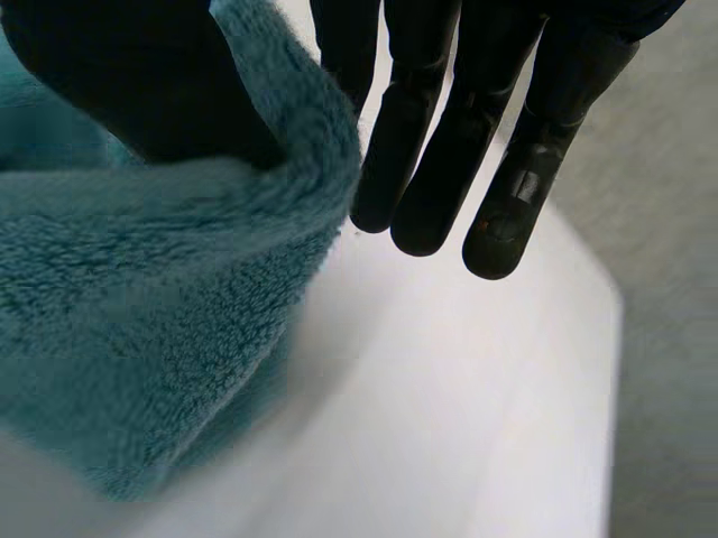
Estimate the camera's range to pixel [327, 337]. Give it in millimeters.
Around 267 mm.
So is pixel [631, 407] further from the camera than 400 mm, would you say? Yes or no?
Yes.
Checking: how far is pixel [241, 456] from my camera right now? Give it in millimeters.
Around 204 mm.
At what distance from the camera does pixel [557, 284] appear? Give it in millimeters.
Around 522 mm.
